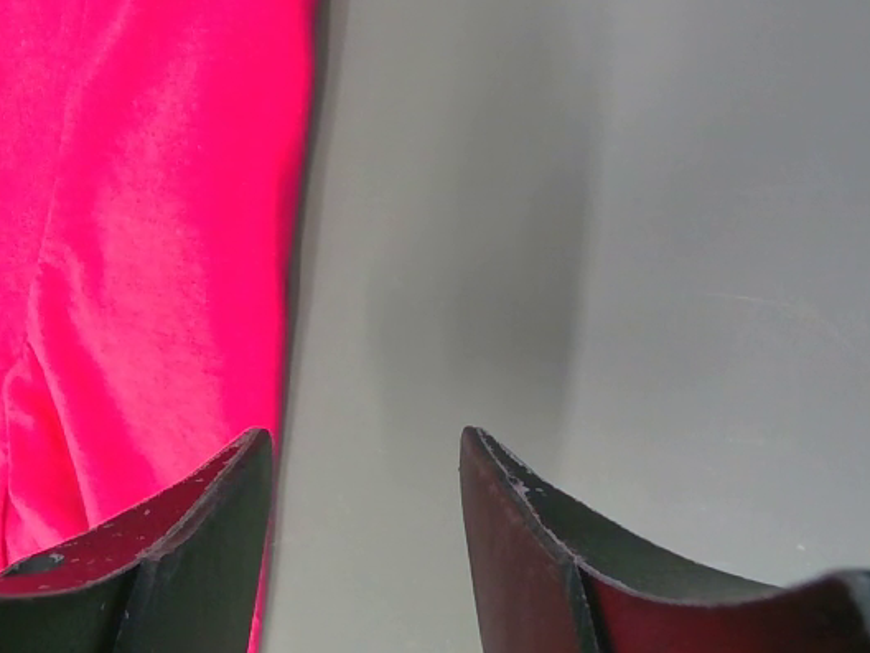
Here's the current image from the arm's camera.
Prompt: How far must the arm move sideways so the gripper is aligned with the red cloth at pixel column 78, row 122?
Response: 0.085 m left.

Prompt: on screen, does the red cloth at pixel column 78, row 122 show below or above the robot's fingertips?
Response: Above.

